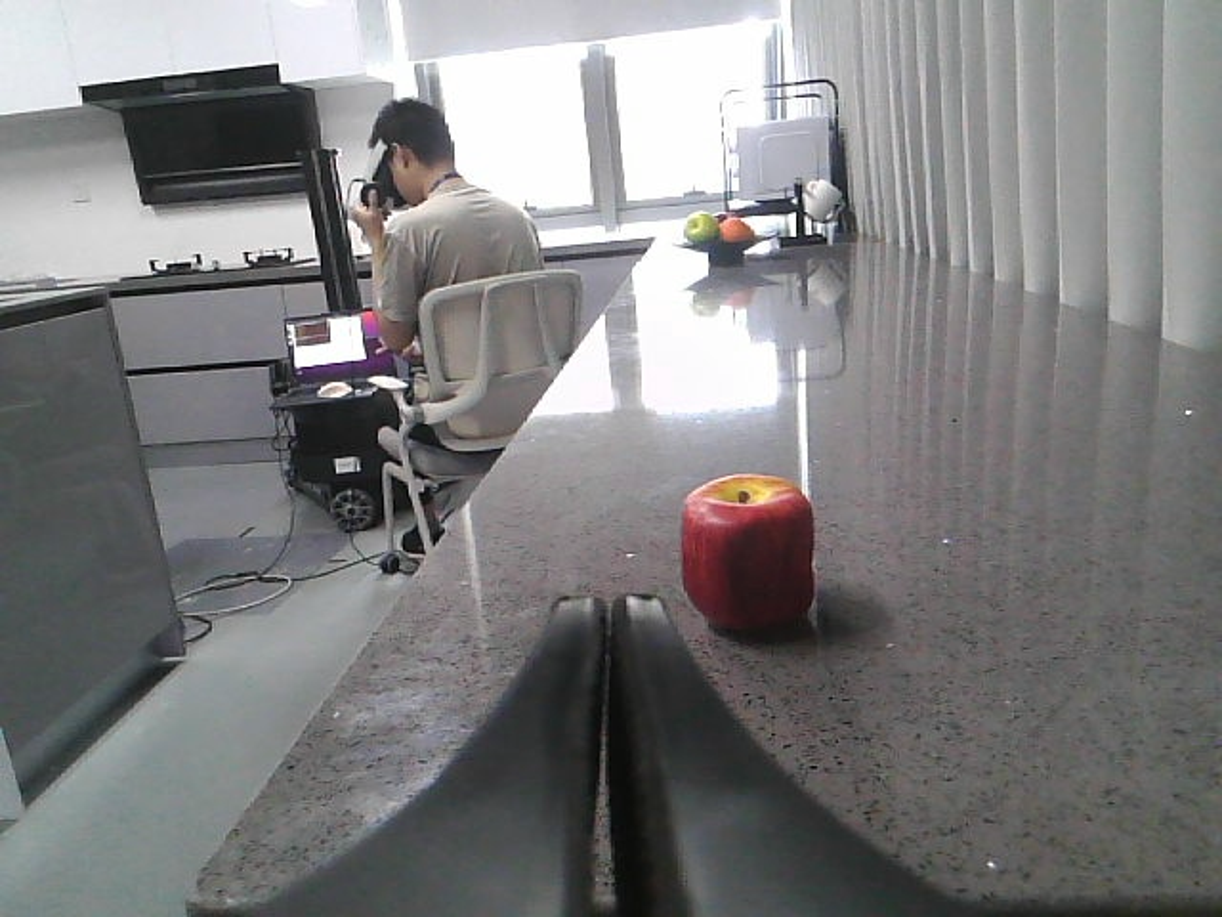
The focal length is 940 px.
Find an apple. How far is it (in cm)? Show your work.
Pixel: (747, 554)
Edges: (747, 474), (747, 635)
Apparent span = 635 − 474 = 161 px
Actual span ≈ 7.6 cm
Distance from the camera = focal length × actual span / apparent span = 940 × 7.6 / 161 = 44.4 cm
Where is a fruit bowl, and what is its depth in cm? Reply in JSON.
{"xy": [720, 232], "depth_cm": 230.0}
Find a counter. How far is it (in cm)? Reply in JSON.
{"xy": [993, 650], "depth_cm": 41.1}
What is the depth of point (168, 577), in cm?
241.1
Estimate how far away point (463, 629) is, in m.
0.482
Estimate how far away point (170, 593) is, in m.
2.423
